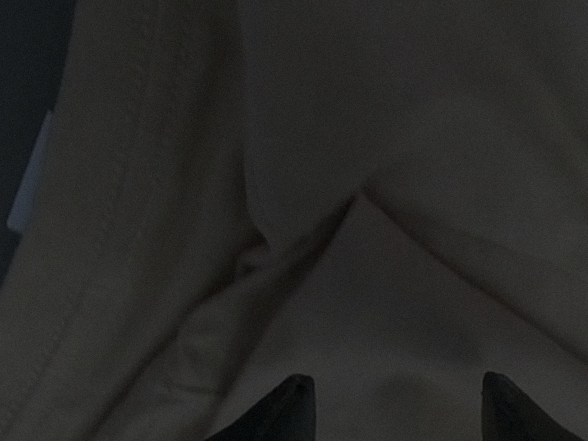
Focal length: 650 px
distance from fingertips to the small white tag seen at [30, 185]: 3.8 in
